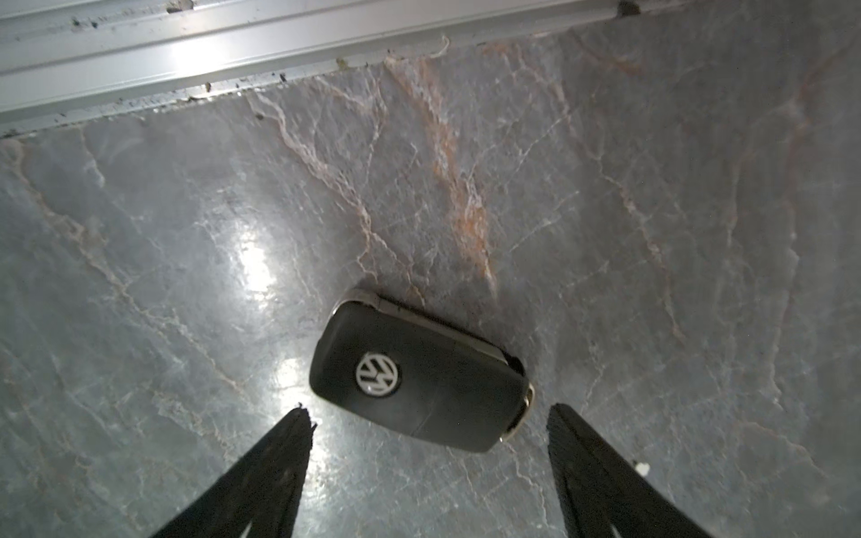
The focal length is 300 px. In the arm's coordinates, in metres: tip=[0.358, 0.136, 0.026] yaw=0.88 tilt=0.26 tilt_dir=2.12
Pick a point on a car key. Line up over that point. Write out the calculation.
Car key: pixel (419, 377)
Where the gripper would land: (430, 427)
Offset right in the image ≈ -0.003 m
Offset up in the image ≈ 0.019 m
Image right, in the arm's axes = (cos(yaw), sin(yaw)) = (cos(0.88), sin(0.88)) = (0.637, 0.771)
Image up, in the arm's axes = (-sin(yaw), cos(yaw)) = (-0.771, 0.637)
Move = offset right · image right + offset up · image up = -0.003 · (0.637, 0.771) + 0.019 · (-0.771, 0.637) = (-0.017, 0.010) m
New position = tip + move = (0.358, 0.136) + (-0.017, 0.010) = (0.341, 0.146) m
Length of the move = √((-0.017)² + 0.010²) = 0.01972 m
Lined up before moving (within 0.02 m)? 0.01972 < 0.02, so yes
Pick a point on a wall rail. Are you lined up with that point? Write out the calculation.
Wall rail: pixel (186, 50)
Where the gripper would land: (430, 427)
Offset right in the image ≈ -0.067 m
Offset up in the image ≈ 0.106 m
Image right, in the arm's axes = (cos(yaw), sin(yaw)) = (cos(0.88), sin(0.88)) = (0.637, 0.771)
Image up, in the arm's axes = (-sin(yaw), cos(yaw)) = (-0.771, 0.637)
Move = offset right · image right + offset up · image up = -0.067 · (0.637, 0.771) + 0.106 · (-0.771, 0.637) = (-0.124, 0.016) m
New position = tip + move = (0.358, 0.136) + (-0.124, 0.016) = (0.234, 0.152) m
Length of the move = √((-0.124)² + 0.016²) = 0.125 m
Lined up (within 0.02 m)? 0.125 ≥ 0.02, so no
